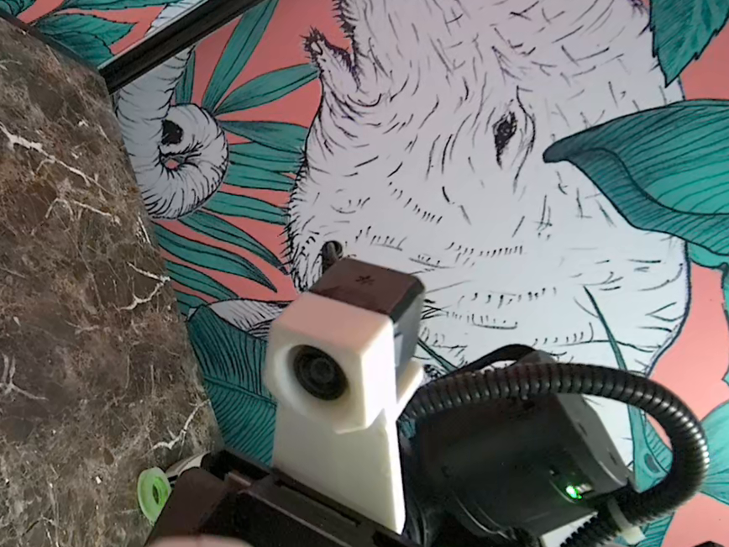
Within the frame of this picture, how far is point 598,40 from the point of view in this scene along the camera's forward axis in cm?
81.7

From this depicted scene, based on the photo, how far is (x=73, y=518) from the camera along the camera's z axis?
16.28 inches

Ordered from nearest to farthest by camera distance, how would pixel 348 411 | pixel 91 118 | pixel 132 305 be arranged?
pixel 348 411
pixel 132 305
pixel 91 118

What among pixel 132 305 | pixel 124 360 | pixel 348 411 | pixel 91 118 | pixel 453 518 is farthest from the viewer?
pixel 91 118

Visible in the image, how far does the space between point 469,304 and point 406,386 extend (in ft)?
2.133

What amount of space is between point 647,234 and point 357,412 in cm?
71.7

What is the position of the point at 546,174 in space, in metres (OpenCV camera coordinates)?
(0.208, -0.110, 0.823)

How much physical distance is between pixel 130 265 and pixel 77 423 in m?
0.258

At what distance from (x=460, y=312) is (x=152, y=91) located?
1.813 ft

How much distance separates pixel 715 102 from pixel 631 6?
13.9 cm

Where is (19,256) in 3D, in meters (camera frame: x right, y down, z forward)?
(-0.311, -0.018, 0.458)

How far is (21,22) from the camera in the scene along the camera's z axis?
25.13 inches

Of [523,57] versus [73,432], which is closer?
[73,432]

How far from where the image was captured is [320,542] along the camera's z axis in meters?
0.182

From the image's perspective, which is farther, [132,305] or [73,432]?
[132,305]

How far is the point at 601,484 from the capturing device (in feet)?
0.735

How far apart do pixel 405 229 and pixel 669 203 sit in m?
0.288

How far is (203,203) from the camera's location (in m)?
0.858

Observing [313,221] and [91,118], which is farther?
[313,221]

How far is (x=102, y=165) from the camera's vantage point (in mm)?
687

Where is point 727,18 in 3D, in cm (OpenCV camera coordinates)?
(37.2, -25.3, 80.3)

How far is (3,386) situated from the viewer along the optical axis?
384mm

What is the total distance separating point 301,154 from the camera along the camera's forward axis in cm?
84.7
